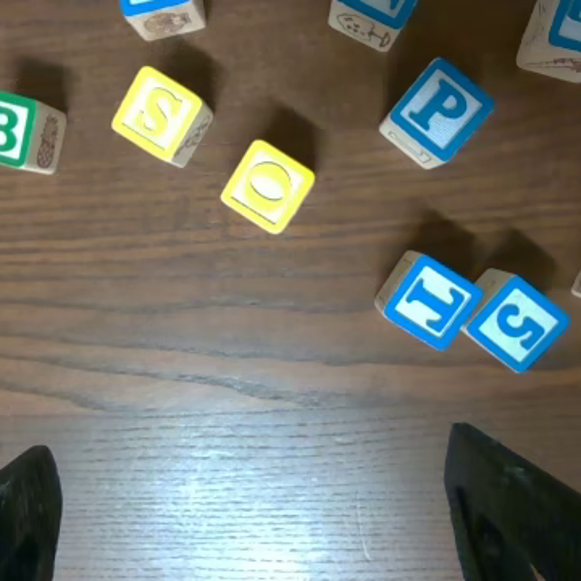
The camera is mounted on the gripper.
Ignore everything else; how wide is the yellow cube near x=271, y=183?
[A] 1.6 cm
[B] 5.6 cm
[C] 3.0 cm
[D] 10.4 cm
[C]

